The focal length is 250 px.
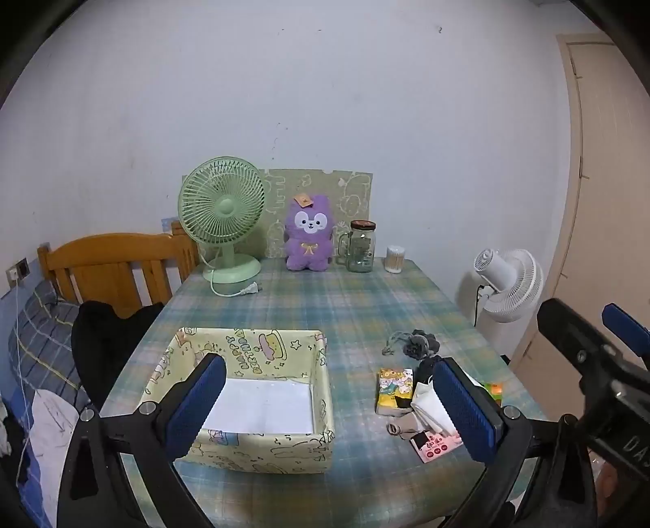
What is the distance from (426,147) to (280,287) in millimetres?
635

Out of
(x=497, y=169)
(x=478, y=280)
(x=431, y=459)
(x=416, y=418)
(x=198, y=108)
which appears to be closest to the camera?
(x=431, y=459)

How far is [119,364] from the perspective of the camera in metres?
0.56

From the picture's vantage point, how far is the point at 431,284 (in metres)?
0.67

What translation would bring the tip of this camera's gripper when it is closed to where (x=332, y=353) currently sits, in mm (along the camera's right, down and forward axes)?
(9, 83, 287)

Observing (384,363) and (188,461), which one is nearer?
(188,461)

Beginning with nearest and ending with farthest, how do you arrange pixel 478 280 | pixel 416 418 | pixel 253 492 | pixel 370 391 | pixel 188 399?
pixel 188 399 < pixel 253 492 < pixel 416 418 < pixel 370 391 < pixel 478 280

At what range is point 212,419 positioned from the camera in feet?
0.88

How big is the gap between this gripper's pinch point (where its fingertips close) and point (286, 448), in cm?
12.4

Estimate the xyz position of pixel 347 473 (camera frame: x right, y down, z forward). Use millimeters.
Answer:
(23, 216, 225)

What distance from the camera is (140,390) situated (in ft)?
0.94

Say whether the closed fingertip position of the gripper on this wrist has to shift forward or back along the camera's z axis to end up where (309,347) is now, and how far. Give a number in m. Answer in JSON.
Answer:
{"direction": "forward", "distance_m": 0.184}

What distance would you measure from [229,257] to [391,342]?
0.48 meters

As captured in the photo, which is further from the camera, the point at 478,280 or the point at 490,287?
the point at 478,280

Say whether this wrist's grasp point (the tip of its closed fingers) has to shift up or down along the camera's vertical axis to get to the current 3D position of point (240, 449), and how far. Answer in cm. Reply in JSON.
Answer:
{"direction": "down", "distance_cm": 11.4}

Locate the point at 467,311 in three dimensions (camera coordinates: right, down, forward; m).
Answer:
(0.635, 0.124, 1.009)

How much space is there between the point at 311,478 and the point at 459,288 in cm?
94.5

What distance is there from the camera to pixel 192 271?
68.0 centimetres

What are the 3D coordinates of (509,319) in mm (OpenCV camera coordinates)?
(636, 122, 702)

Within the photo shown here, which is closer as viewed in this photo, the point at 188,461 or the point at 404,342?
the point at 188,461

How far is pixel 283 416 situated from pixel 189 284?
0.48 metres

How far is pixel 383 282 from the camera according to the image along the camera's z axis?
676mm

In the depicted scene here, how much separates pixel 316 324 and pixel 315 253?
257 millimetres

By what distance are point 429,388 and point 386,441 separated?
0.289 feet

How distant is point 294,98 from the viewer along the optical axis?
574mm

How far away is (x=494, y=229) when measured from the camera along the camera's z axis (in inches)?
33.03

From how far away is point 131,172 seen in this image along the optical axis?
0.58 metres
